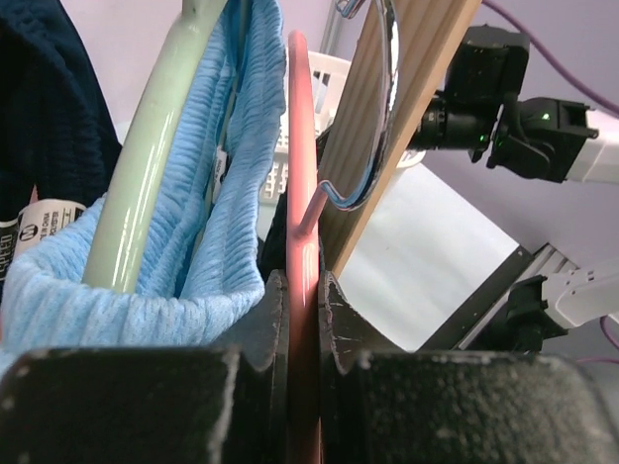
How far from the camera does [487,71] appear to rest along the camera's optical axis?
37.1cm

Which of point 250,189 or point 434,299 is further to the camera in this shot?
point 434,299

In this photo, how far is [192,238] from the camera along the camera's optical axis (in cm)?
20.4

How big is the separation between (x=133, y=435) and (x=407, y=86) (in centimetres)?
19.2

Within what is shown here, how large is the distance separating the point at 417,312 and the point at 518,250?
323 mm

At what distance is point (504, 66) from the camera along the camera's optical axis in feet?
1.200

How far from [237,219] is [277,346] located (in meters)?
0.100

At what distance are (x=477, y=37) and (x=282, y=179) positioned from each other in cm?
38.5

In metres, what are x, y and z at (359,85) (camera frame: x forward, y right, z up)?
(0.219, 0.028, 0.083)

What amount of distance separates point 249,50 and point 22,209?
154 mm

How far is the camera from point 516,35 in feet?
1.207

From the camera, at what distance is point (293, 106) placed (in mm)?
166

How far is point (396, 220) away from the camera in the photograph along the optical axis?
0.802 m

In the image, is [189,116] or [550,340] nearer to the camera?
[189,116]

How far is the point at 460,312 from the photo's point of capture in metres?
0.699

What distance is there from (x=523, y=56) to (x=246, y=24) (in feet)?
0.875

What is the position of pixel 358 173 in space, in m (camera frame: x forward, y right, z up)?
(0.245, 0.031, 0.037)

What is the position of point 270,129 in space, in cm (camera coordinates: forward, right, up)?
(20.9, -2.1, 5.5)

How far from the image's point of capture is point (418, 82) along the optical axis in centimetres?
18.4

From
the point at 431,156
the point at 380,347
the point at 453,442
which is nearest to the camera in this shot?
the point at 453,442

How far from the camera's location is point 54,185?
0.588 ft

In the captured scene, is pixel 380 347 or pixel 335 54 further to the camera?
pixel 335 54

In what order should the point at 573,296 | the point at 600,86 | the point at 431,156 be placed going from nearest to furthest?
the point at 573,296, the point at 600,86, the point at 431,156
